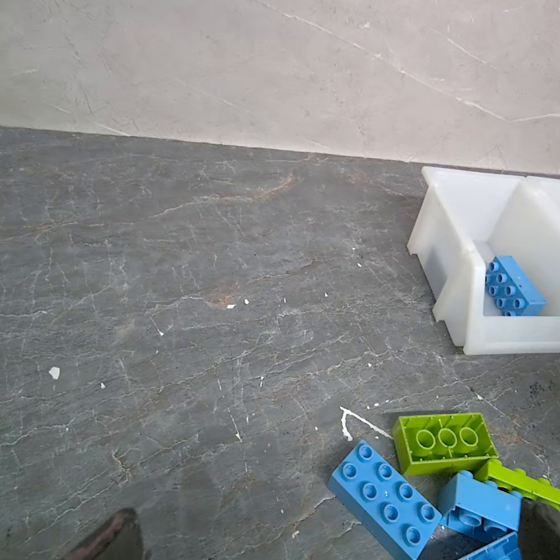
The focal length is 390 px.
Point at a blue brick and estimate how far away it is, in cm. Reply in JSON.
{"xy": [396, 513], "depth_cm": 22.5}
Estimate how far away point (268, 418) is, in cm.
27.3
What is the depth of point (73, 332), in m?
0.290
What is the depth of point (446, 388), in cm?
31.9
